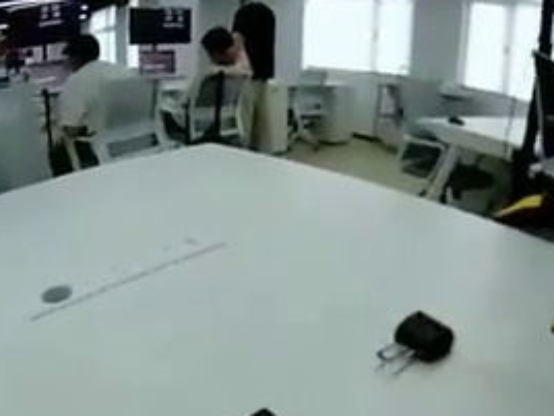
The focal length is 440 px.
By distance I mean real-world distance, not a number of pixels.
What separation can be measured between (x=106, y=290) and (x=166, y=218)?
0.237 meters

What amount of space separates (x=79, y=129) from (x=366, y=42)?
11.527ft

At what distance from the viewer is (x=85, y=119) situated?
2395mm

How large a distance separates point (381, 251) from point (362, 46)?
185.51 inches

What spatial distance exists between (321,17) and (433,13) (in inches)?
58.04

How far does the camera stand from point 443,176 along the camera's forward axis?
2.222 m

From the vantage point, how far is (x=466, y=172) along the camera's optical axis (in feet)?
8.046

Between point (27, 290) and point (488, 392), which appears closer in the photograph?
point (488, 392)

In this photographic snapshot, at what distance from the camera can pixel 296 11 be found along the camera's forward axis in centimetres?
533.9

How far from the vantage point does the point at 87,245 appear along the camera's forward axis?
613 mm

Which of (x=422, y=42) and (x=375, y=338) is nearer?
(x=375, y=338)

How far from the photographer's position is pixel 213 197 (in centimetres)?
81.7

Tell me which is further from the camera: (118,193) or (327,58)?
(327,58)

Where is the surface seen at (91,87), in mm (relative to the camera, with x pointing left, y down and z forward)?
(1083, -742, 2373)

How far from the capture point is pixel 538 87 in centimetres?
73.8

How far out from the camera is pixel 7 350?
0.374 meters

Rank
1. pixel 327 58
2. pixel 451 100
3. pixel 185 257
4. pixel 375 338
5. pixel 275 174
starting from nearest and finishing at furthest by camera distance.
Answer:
pixel 375 338, pixel 185 257, pixel 275 174, pixel 451 100, pixel 327 58

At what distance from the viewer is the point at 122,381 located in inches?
13.71

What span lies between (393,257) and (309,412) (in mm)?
325

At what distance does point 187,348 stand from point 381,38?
4879 millimetres

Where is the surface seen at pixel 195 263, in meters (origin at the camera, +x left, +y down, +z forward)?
(0.107, 0.072, 0.564)

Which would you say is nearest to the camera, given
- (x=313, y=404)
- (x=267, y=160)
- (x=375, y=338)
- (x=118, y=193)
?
(x=313, y=404)

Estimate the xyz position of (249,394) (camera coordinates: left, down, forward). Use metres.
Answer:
(0.024, 0.155, 0.343)
